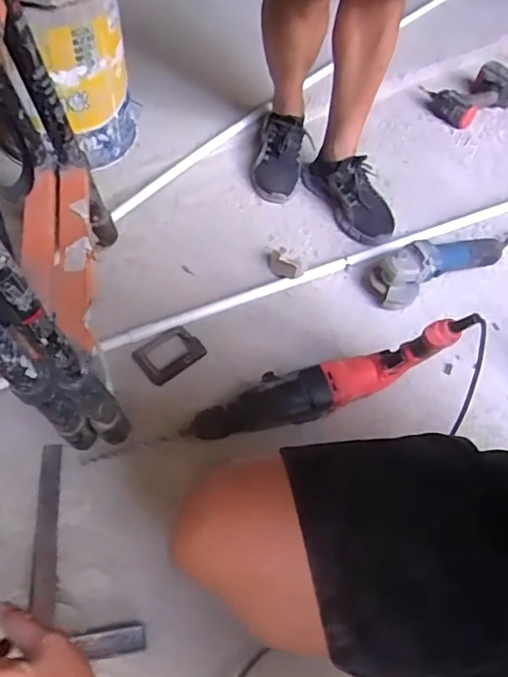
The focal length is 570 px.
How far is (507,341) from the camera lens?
40.10 inches

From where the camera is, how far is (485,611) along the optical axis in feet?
1.41

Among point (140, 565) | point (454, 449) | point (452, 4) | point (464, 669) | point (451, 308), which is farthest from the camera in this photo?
point (452, 4)

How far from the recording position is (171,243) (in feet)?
3.60

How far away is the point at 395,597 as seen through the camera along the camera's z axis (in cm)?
44.1

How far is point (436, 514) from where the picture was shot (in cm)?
46.5

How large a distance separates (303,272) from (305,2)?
0.44m

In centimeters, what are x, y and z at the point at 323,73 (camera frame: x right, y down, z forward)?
(15.7, -59.4, 126.0)

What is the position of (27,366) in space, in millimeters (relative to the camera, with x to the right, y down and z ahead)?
(-262, 33, 665)

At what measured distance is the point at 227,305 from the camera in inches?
39.82

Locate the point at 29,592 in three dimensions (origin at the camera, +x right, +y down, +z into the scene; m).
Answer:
(-0.288, 0.326, 0.743)

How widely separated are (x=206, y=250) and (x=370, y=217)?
1.081ft

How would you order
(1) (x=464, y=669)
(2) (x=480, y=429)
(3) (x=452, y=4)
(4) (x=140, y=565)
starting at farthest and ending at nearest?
1. (3) (x=452, y=4)
2. (2) (x=480, y=429)
3. (4) (x=140, y=565)
4. (1) (x=464, y=669)

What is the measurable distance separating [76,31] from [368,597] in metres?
0.96

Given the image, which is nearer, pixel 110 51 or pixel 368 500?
pixel 368 500

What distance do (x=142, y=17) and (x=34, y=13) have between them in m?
0.33

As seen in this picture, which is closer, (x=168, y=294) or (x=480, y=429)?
(x=480, y=429)

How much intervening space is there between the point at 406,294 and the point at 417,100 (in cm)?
61.4

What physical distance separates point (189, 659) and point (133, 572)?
0.13m

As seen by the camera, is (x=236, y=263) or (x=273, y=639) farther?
(x=236, y=263)

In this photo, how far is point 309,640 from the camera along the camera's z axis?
18.23 inches

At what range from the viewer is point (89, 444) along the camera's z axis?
852 mm

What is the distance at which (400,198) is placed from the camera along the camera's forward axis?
1187 millimetres
